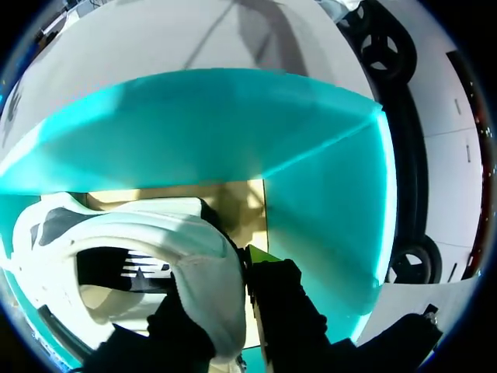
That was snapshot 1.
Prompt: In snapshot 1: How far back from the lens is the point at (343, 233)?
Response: 6.3 cm

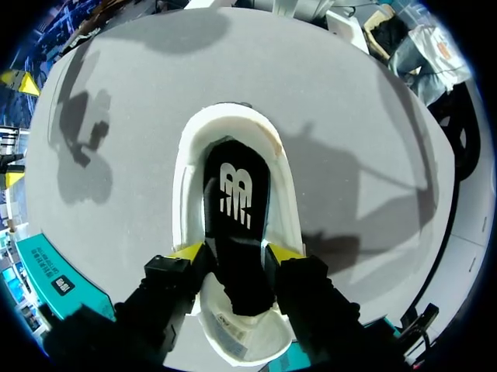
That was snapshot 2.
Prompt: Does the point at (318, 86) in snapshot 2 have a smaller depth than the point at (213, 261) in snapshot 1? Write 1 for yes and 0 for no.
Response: 0

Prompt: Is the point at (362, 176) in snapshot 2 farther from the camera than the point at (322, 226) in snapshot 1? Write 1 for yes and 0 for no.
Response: 1

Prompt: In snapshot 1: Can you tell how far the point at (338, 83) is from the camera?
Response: 20.6 cm

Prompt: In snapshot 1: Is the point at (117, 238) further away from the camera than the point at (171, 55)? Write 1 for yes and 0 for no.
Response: 0

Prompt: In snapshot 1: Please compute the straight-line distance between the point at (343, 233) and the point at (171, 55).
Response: 26.2 cm

